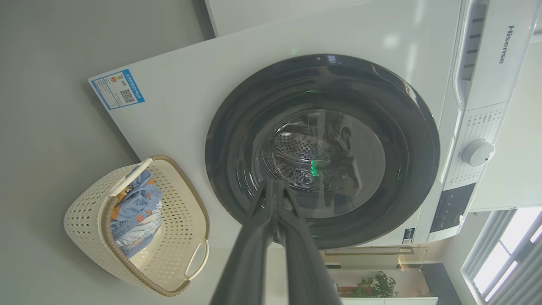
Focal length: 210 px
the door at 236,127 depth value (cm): 42
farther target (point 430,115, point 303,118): point 303,118
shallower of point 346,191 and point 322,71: point 322,71
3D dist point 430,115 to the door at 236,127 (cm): 35
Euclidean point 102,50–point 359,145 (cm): 65
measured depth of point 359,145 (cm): 46
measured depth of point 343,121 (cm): 43
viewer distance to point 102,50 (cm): 48
